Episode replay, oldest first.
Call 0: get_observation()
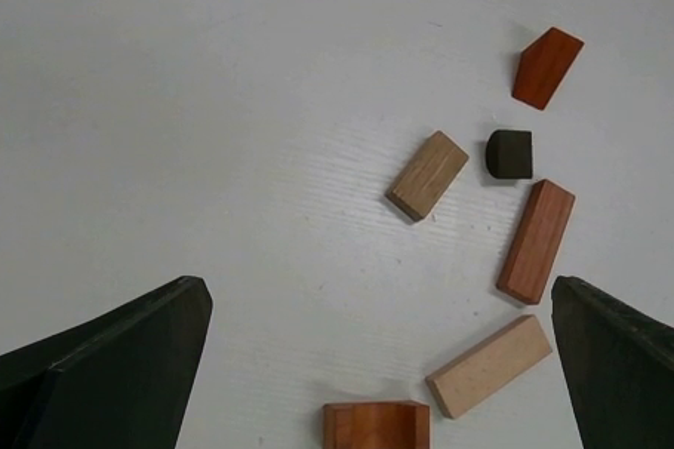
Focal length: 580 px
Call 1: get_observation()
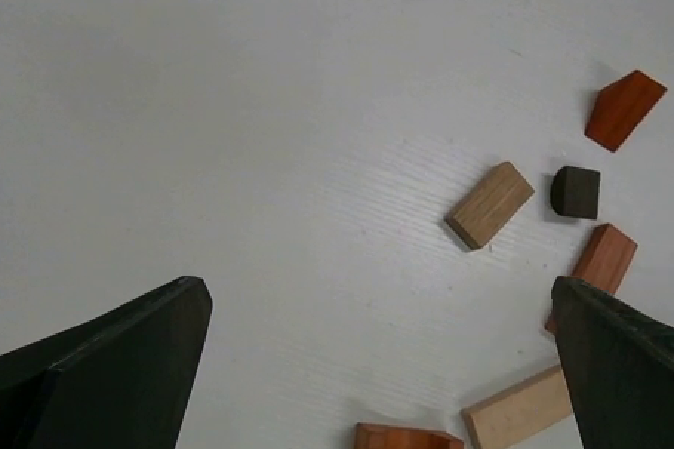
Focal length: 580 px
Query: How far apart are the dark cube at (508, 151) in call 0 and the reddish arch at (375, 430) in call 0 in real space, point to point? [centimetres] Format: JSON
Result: {"answer_cm": 21.0}
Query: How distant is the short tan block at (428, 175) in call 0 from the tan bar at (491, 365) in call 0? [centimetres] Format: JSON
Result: {"answer_cm": 13.4}
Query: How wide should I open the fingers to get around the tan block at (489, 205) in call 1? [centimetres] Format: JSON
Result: {"answer_cm": 3.2}
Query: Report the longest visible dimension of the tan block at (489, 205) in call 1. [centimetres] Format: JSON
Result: {"answer_cm": 6.2}
